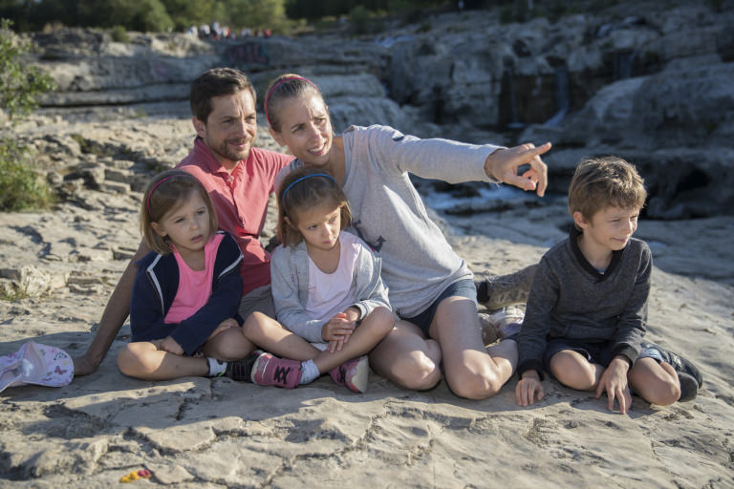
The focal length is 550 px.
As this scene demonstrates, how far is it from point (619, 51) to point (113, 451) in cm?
1799

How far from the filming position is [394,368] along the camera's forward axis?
7.98 ft

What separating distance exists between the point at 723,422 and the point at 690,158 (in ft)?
31.9

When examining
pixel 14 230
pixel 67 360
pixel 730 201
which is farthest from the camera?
pixel 730 201

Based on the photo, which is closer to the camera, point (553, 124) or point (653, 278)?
point (653, 278)

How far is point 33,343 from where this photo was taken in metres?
2.33

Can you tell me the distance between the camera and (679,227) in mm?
8422

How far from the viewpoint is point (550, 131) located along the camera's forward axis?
1421cm

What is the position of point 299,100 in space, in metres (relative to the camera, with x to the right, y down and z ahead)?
(-0.32, -0.67, 2.59)

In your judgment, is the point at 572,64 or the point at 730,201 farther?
the point at 572,64

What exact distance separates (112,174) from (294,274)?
192 inches

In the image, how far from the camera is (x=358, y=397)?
2354 mm

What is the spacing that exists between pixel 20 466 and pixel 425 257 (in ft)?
5.98

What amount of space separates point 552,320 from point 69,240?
4.07 m

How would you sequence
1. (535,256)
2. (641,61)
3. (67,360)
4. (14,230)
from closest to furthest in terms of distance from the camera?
(67,360)
(14,230)
(535,256)
(641,61)

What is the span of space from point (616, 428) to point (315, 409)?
119cm

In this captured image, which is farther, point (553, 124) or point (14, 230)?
point (553, 124)

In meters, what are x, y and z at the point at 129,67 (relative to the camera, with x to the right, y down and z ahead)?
(-6.28, -4.69, 14.59)

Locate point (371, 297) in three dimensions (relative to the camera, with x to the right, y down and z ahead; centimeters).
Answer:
(2, 25, 258)

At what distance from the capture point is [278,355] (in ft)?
8.34

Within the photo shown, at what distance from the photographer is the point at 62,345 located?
2846 millimetres

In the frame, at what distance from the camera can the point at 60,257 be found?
4375 mm

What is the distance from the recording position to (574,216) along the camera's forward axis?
2490 millimetres
